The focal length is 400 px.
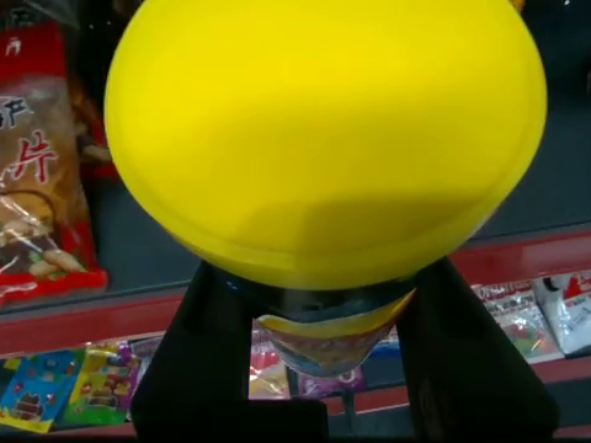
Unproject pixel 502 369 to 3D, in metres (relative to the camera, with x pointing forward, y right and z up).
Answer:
(0.069, 0.036, -0.026)

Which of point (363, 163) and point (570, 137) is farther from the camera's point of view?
point (570, 137)

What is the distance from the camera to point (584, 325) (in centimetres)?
67.8

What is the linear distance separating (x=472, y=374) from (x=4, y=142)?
17.33 inches

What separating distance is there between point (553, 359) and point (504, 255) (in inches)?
18.59

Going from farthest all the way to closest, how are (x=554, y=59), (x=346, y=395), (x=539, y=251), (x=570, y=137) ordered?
(x=346, y=395) → (x=554, y=59) → (x=570, y=137) → (x=539, y=251)

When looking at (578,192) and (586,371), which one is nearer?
(578,192)

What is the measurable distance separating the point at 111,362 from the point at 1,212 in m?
0.48

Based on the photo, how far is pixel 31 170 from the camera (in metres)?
0.36

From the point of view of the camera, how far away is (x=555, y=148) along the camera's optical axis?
1.293 ft

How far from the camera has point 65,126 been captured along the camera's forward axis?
1.302 feet

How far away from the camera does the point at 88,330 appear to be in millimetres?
362

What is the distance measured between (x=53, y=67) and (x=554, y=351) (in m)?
0.82

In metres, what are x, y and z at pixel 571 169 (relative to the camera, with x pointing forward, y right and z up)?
(0.374, 0.256, 0.048)

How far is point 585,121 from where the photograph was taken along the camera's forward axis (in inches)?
16.28

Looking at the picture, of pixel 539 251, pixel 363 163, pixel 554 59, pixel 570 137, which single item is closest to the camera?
pixel 363 163

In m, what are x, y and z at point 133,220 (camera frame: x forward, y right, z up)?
(0.411, -0.168, 0.000)

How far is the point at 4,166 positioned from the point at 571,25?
66.2cm

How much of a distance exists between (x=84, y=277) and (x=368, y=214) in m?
0.37

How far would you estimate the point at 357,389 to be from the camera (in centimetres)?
67.5

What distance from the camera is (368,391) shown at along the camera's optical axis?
0.68 meters

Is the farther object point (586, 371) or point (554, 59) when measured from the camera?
point (586, 371)

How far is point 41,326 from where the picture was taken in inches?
14.12
